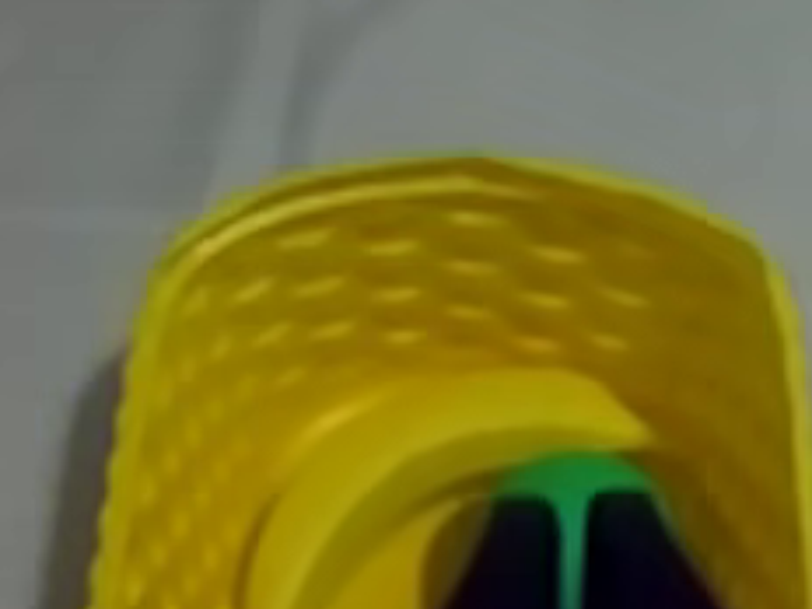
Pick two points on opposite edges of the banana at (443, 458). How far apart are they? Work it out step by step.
Physical span ≈ 12.9 cm
Edges: (246, 572), (583, 378)
Apparent span = √((583 - 246)² + (572 - 378)²) = 389 px
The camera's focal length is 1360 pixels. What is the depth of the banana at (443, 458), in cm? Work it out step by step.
Depth = focal length × physical span / apparent span = 1360 × 12.9 / 389 = 45.1 cm
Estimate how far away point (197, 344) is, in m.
0.383
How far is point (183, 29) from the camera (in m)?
0.573
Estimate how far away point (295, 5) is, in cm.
58.5
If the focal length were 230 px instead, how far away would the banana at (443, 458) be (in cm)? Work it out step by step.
Depth = focal length × physical span / apparent span = 230 × 12.9 / 389 = 7.6 cm
